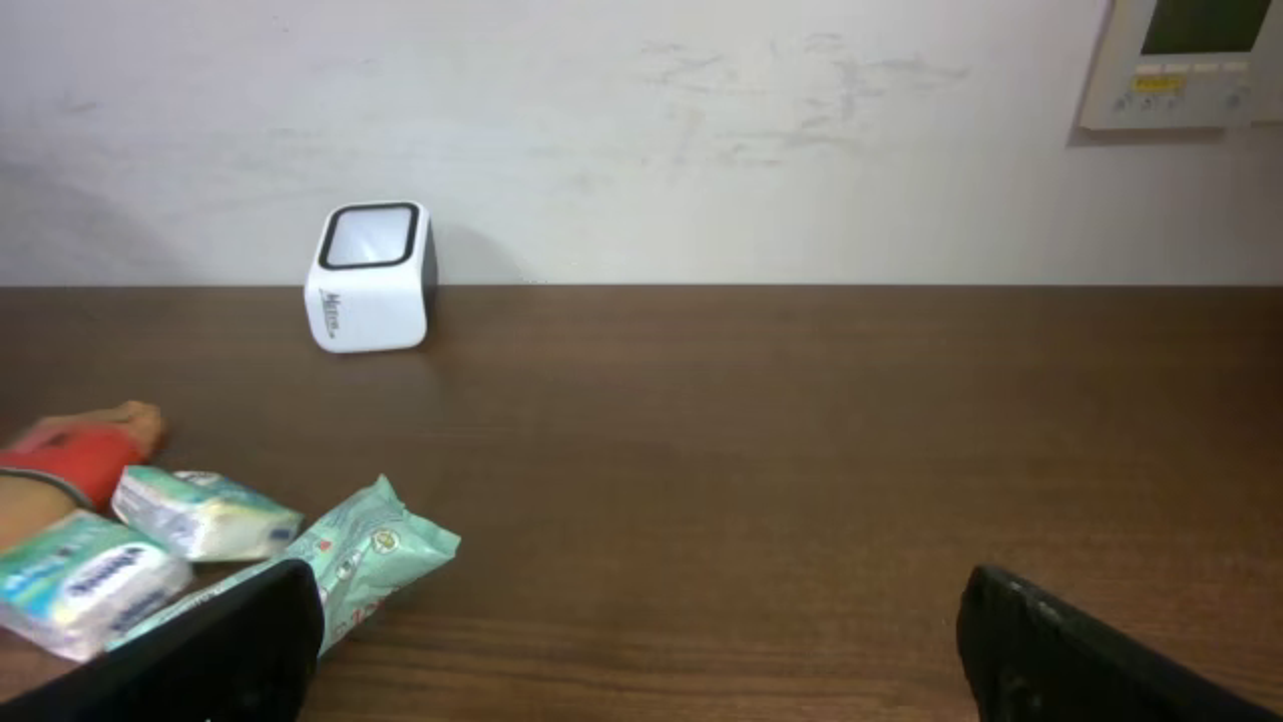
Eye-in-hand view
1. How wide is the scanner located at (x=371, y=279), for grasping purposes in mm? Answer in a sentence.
The span of the scanner located at (x=371, y=279) from edge to edge is 94 mm.
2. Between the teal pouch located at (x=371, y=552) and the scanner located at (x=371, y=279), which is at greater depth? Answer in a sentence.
As for the teal pouch located at (x=371, y=552) and the scanner located at (x=371, y=279), the farther away is the scanner.
